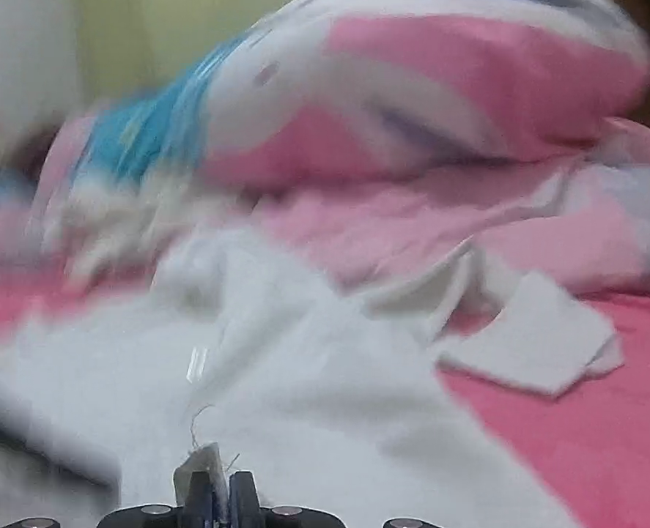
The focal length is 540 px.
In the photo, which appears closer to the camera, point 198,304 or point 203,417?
point 203,417

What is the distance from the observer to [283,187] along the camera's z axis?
2.824 feet

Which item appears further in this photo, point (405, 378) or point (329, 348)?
point (329, 348)

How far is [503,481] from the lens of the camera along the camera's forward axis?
21.6cm

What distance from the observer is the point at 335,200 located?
76.1 centimetres

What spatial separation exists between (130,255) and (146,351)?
30.5cm

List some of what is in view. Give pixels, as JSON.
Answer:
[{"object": "white shirt", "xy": [301, 380]}]

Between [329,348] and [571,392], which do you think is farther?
[329,348]

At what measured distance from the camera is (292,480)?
0.261 metres

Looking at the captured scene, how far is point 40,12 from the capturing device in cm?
194.3

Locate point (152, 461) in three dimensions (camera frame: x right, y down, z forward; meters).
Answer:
(-0.098, 0.114, 0.292)

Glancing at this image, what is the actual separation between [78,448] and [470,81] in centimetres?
57.7

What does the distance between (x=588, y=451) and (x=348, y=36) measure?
0.583 metres

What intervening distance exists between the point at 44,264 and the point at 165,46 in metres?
1.598

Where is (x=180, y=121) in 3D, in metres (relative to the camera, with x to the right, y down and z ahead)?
(-0.224, -0.237, 0.854)

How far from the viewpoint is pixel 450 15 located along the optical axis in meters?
0.624

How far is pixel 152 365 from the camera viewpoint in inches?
16.91

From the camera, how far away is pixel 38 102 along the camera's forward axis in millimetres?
1929
